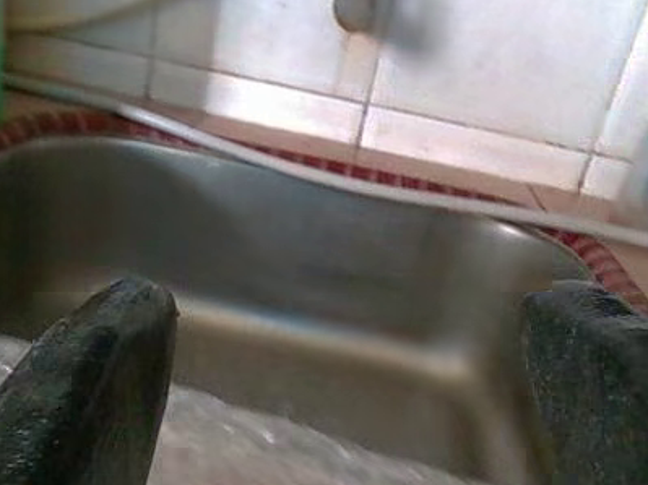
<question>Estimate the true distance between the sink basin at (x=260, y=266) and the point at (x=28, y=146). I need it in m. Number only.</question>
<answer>0.193</answer>
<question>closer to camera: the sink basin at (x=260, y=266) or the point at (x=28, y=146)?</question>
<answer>point at (x=28, y=146)</answer>
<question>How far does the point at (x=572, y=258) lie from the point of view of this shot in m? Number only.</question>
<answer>0.450</answer>
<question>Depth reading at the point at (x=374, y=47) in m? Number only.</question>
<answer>0.545</answer>
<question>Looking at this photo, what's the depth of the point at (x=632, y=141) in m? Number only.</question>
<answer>0.555</answer>
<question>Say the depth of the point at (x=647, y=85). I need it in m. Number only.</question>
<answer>0.539</answer>
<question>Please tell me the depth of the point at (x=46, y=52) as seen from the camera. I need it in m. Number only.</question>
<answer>0.564</answer>
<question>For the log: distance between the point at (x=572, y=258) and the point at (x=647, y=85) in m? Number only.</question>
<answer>0.186</answer>
